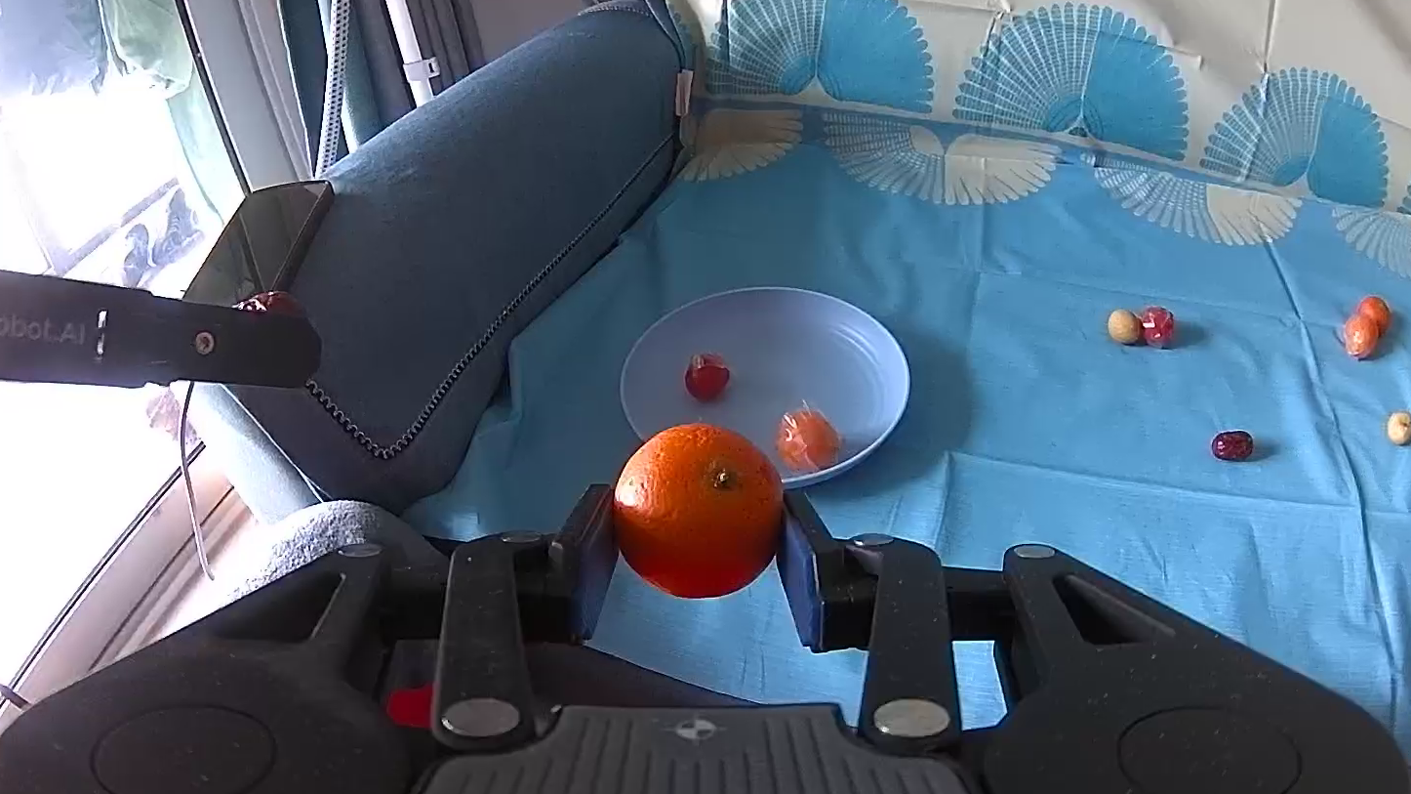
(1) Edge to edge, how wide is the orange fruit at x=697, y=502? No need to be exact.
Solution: 0.03 metres.
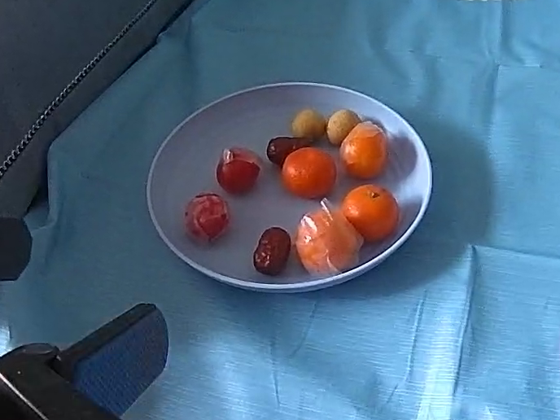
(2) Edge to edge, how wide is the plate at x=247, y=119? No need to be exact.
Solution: 0.20 metres.
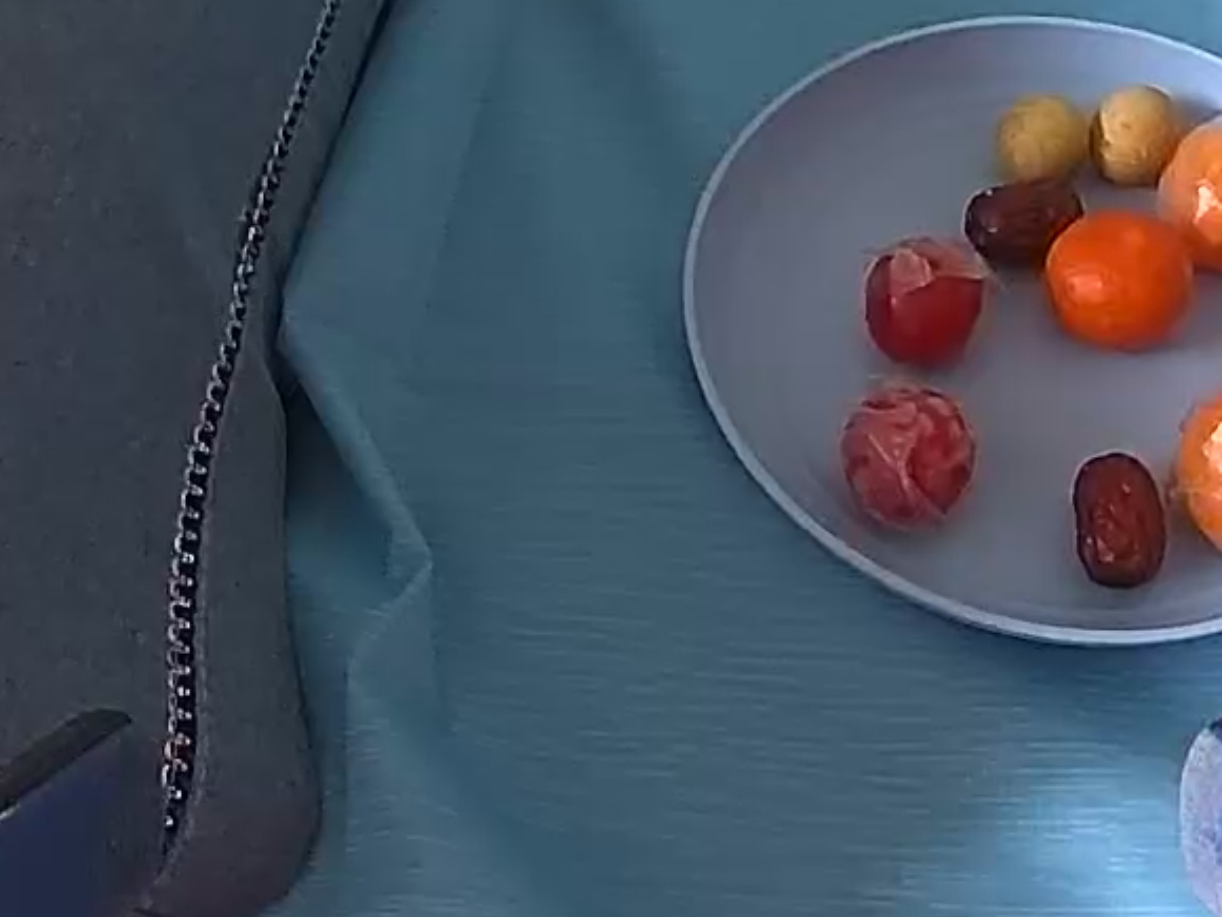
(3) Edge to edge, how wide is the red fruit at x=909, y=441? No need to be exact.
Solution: 0.03 metres.
